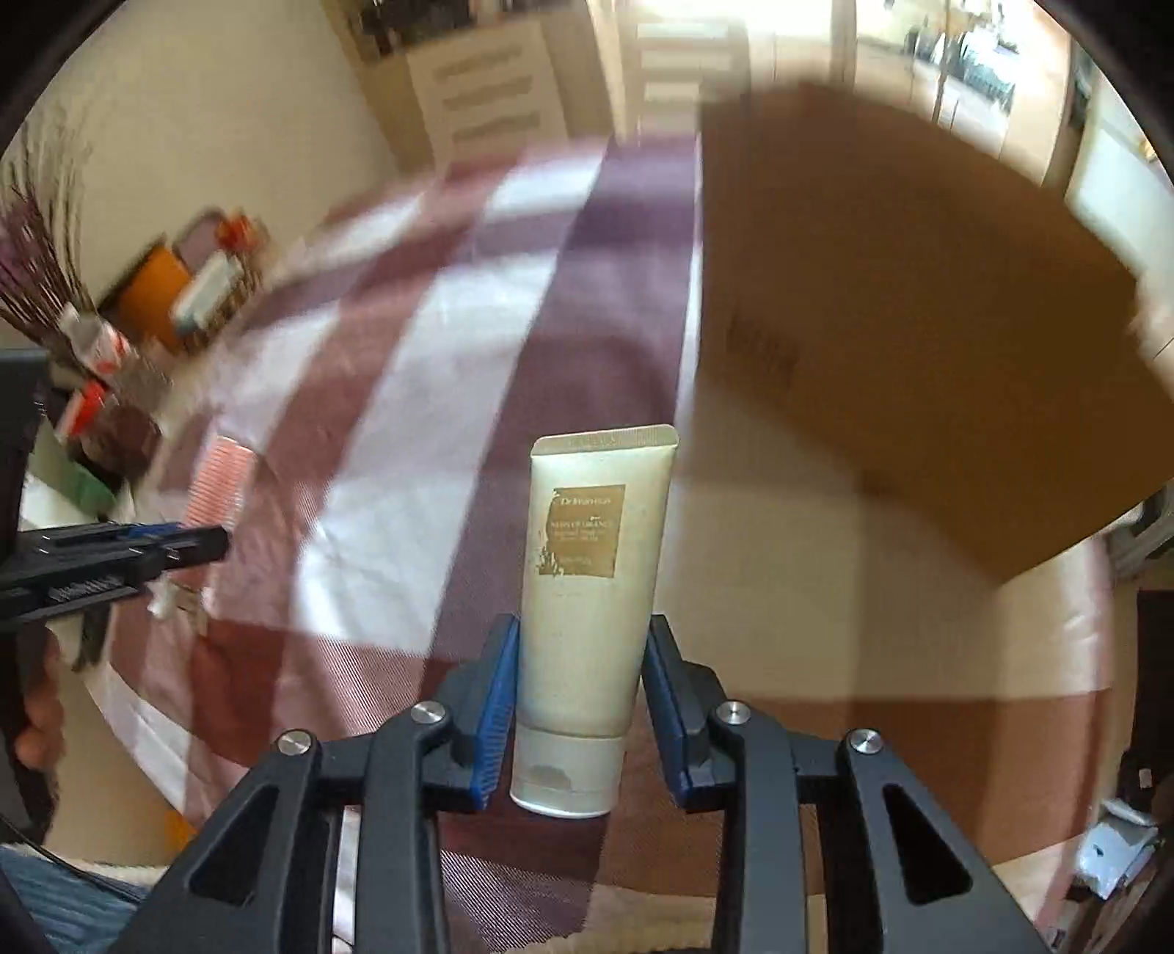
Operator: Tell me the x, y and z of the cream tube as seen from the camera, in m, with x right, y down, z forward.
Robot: (0.003, 0.017, 0.100)
